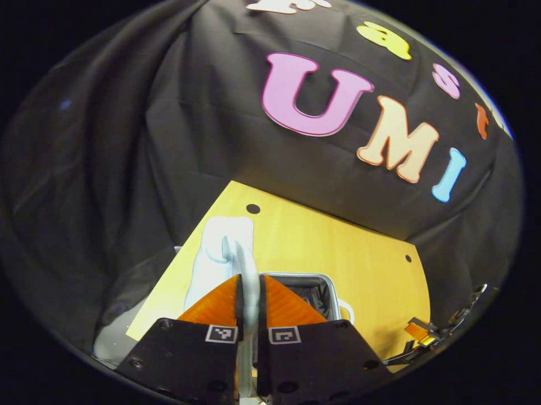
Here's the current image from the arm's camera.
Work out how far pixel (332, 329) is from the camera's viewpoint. 2.5 inches
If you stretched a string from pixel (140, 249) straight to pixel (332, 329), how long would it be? 38.1 inches
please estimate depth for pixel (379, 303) 17.8 inches
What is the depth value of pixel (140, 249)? 28.1 inches
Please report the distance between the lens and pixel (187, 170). 28.6 inches
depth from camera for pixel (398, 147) 20.2 inches
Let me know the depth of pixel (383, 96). 15.5 inches
